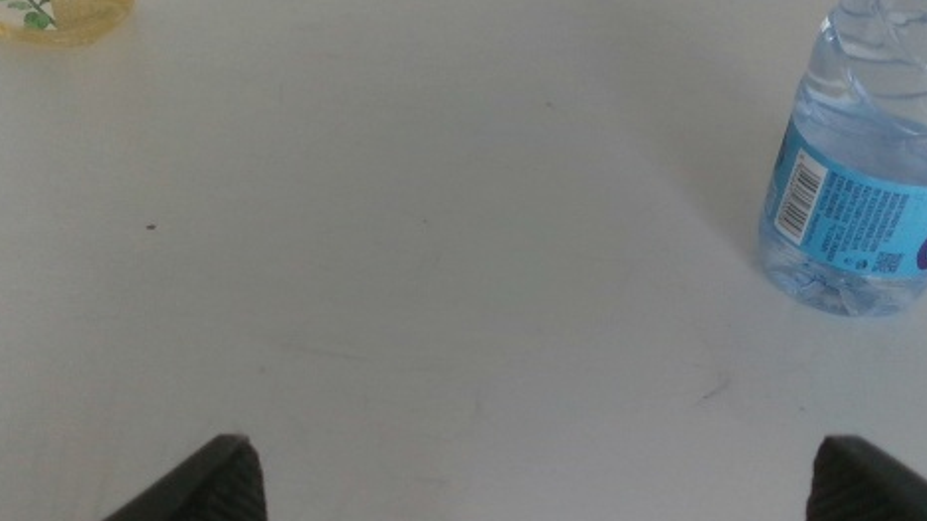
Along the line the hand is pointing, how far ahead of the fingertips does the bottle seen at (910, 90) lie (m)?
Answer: Approximately 0.166 metres.
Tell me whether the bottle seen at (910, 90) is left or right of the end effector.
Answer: Right.
